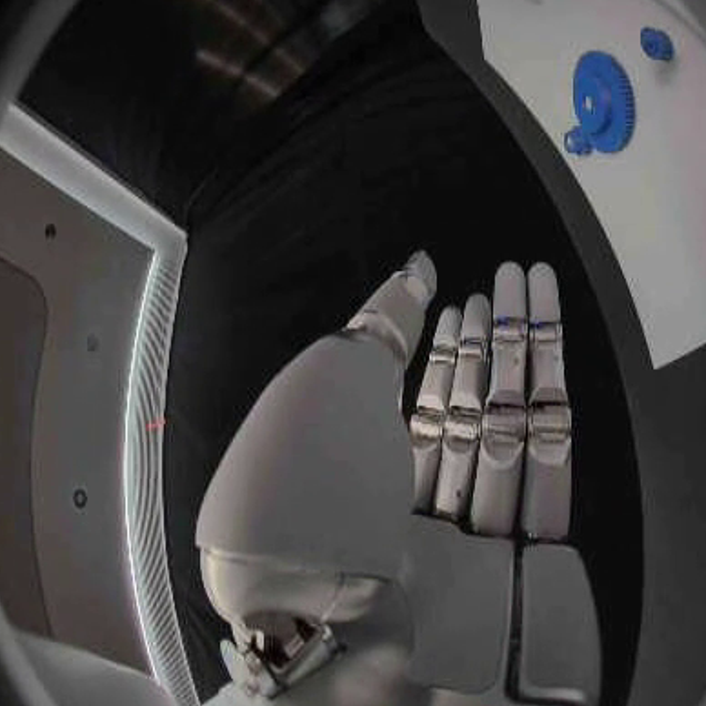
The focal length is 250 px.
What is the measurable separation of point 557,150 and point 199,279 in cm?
149.8

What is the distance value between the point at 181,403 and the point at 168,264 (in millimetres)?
755

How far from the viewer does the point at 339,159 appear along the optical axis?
0.846 meters

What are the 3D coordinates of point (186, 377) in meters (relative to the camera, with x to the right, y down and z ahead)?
(-0.845, 0.087, 1.110)

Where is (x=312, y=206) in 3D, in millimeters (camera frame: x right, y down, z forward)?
(-156, -428, 854)

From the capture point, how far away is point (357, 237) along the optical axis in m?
0.724

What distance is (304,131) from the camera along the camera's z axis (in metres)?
1.010

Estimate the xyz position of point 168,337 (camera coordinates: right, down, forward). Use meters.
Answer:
(-1.124, -0.088, 1.291)

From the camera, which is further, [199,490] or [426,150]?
[199,490]

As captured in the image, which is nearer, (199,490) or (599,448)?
(599,448)

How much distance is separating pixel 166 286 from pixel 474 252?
1669 mm

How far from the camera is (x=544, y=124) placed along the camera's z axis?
17.1 cm

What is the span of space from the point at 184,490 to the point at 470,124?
1669mm

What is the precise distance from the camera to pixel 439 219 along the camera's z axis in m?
0.605

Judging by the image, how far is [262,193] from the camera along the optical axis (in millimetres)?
1051

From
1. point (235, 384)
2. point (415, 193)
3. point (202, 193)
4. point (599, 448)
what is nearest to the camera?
point (599, 448)

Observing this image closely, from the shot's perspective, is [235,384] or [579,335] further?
[235,384]

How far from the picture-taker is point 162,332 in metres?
1.274

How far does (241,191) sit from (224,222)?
0.157m

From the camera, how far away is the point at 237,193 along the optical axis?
1.194 metres

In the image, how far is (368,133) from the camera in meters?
0.805

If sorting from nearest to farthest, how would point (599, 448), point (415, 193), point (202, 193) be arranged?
1. point (599, 448)
2. point (415, 193)
3. point (202, 193)

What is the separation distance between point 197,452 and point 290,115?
135.1cm
